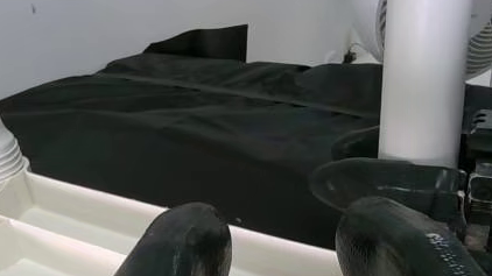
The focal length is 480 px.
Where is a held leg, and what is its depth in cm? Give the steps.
Position in the image: (429, 27)
Opposite edges: (384, 33), (468, 38)
Size in pixels = sqrt((468 - 384)**2 + (38 - 33)**2) = 84 px
Physical size ~ 3.8 cm
Depth = focal length * physical size / size in pixels = 480 * 3.8 / 84 = 21.7 cm
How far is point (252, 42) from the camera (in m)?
0.918
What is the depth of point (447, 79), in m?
0.217
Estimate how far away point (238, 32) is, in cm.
87.6
